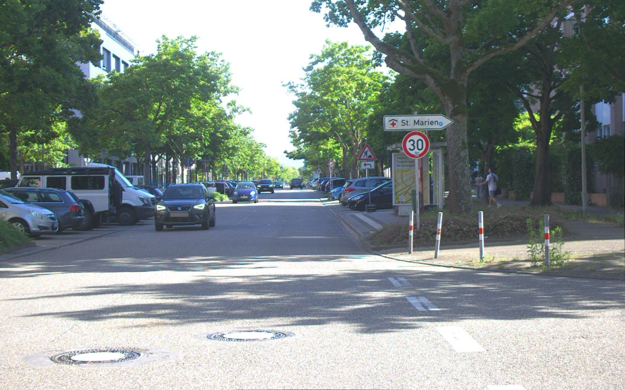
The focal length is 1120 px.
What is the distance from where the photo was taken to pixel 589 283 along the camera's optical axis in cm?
1580

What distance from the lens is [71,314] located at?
1254cm

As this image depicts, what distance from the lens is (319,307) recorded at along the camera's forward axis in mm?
12902

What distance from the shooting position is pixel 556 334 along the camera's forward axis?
1042 cm

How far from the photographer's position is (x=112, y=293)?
14883 millimetres

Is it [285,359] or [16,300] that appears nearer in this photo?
[285,359]

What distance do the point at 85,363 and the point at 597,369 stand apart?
4070 millimetres

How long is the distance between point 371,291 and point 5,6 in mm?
15277

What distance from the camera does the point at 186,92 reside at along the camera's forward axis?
216 ft

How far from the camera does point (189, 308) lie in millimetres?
13024

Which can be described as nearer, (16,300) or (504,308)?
(504,308)

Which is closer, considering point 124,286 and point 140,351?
point 140,351

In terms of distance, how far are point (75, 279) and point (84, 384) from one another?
9509mm

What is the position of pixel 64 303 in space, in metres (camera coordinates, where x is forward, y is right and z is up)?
(13.86, -3.06, -1.39)

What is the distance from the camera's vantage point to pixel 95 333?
10858 mm

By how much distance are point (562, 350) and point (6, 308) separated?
277 inches

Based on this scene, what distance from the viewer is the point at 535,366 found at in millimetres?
8748

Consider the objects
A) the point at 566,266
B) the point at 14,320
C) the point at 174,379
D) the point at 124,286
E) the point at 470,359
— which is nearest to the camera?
the point at 174,379

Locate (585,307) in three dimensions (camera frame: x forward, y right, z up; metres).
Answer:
(12.61, 3.11, -1.32)

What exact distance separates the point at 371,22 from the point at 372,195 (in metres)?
22.1

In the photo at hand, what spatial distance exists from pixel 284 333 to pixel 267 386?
2761 millimetres

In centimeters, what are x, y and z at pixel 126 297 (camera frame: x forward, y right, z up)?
(1440, -238, -137)

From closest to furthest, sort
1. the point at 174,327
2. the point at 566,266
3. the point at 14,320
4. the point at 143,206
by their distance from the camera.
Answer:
1. the point at 174,327
2. the point at 14,320
3. the point at 566,266
4. the point at 143,206
